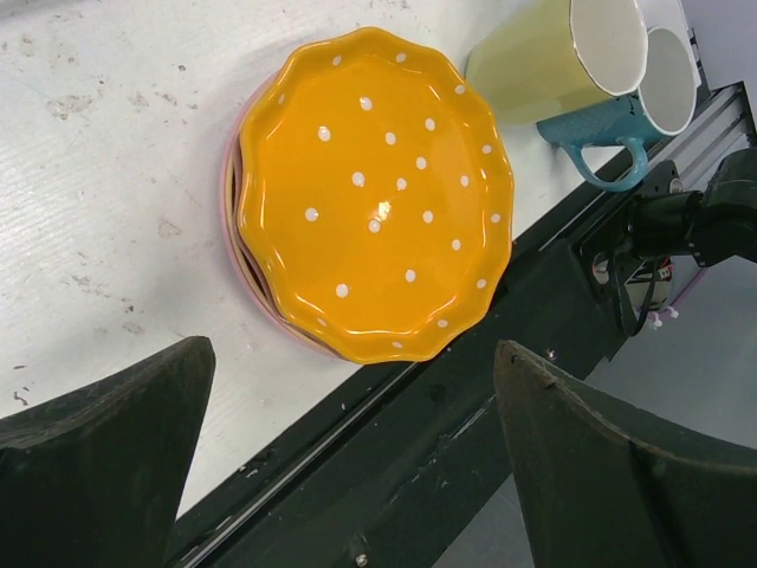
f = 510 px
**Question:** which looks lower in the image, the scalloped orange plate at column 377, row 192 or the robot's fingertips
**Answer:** the robot's fingertips

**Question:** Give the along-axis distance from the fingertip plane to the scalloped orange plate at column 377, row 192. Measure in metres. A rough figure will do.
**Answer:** 0.16 m

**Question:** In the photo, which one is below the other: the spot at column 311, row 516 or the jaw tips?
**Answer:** the spot at column 311, row 516

